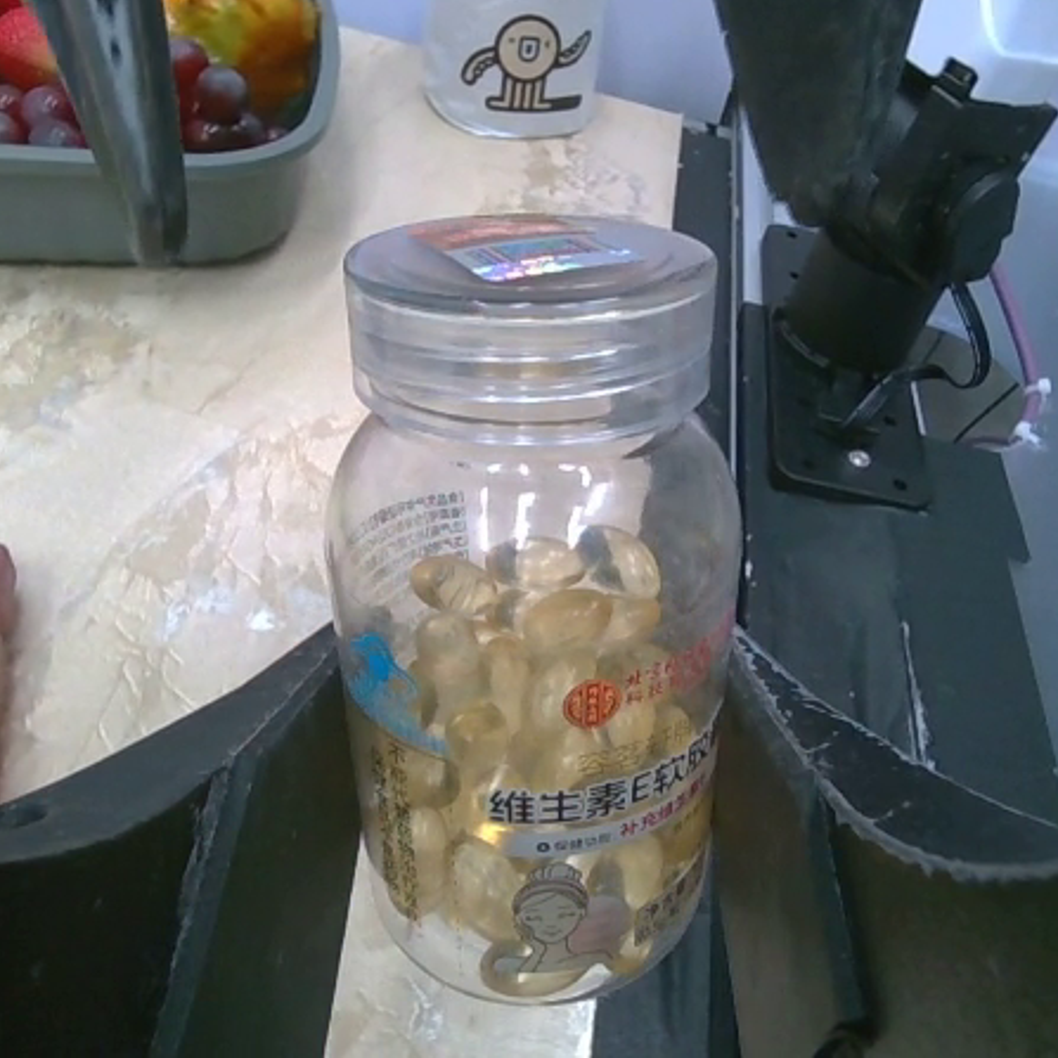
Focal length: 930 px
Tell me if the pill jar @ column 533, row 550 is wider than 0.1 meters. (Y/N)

N

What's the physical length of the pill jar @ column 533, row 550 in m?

0.099 meters

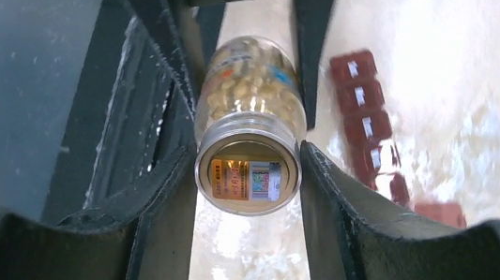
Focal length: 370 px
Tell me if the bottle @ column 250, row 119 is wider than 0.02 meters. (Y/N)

Y

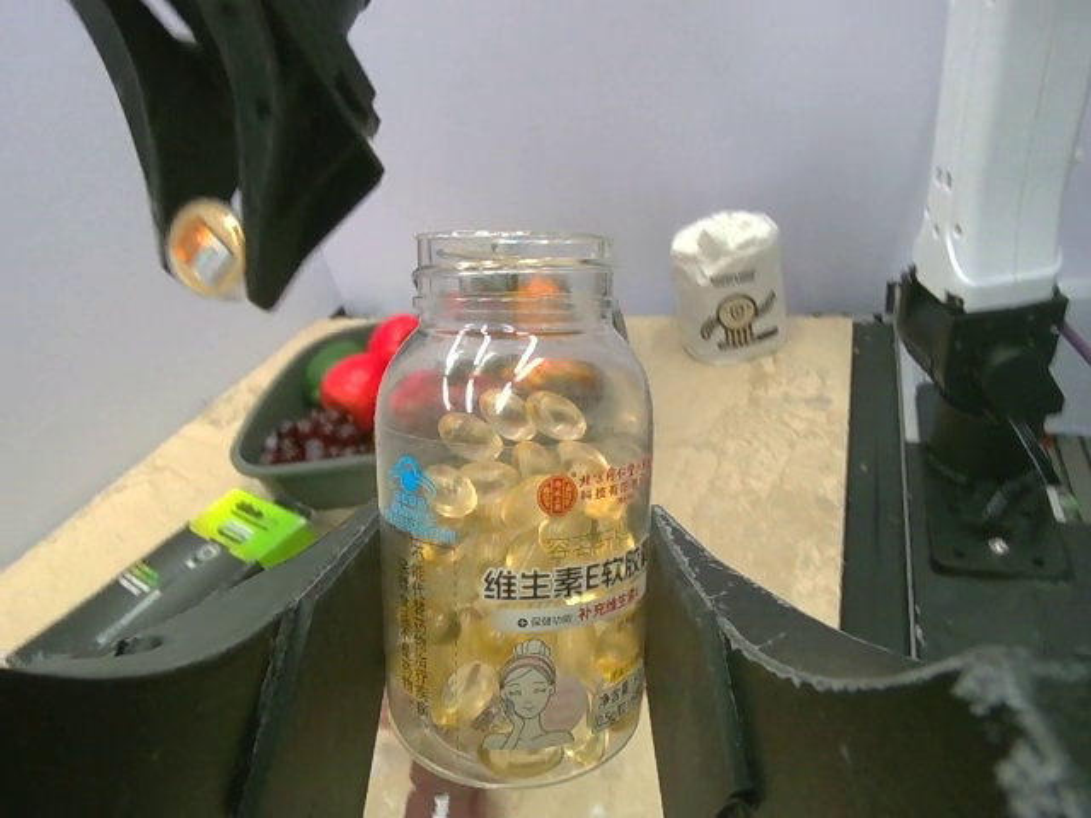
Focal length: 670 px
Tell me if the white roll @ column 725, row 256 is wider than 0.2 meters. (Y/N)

N

